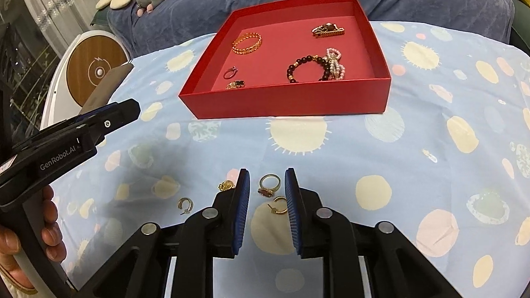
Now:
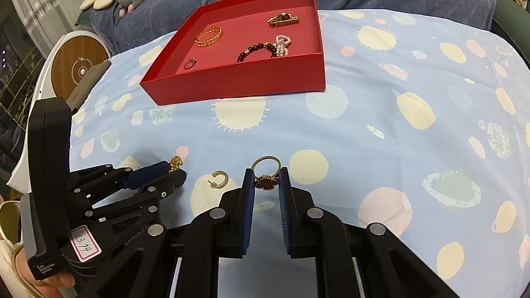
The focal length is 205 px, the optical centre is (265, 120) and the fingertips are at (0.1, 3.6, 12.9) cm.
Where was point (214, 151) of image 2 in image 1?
[272, 174]
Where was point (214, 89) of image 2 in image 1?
[266, 106]
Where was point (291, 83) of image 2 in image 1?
[350, 105]
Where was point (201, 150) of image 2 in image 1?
[257, 173]
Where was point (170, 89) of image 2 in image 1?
[215, 103]
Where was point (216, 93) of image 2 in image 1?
[268, 110]
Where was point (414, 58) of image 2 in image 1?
[455, 78]
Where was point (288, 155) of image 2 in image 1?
[354, 181]
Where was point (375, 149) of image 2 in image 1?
[430, 173]
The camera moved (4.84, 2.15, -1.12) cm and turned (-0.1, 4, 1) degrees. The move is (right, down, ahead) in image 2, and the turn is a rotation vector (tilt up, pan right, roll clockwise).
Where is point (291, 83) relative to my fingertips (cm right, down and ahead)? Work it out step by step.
Match in image 1: (350, 105)
Lens distortion: too large to triangulate
Depth by eye ≈ 21.4 cm
Right of the camera = (x - centre x) · depth / focal length = (291 - 265) · 21.4 / 205 = 2.7 cm
Down from the camera = (y - centre y) · depth / focal length = (83 - 120) · 21.4 / 205 = -3.9 cm
Offset = (right, down, depth) - fingertips = (2.7, -3.9, 21.4) - (0.1, 3.6, 12.9) = (2.6, -7.5, 8.5) cm
Between the fingers? no
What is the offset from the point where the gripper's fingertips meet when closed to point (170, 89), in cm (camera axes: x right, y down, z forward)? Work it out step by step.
Match in image 1: (215, 103)
Lens distortion: too large to triangulate
Depth by eye ≈ 24.3 cm
Right of the camera ≈ -12.4 cm
Down from the camera ≈ -4.0 cm
Offset = (right, down, depth) - fingertips = (-12.4, -4.0, 24.3) - (0.1, 3.6, 12.9) = (-12.5, -7.6, 11.4) cm
Between the fingers? no
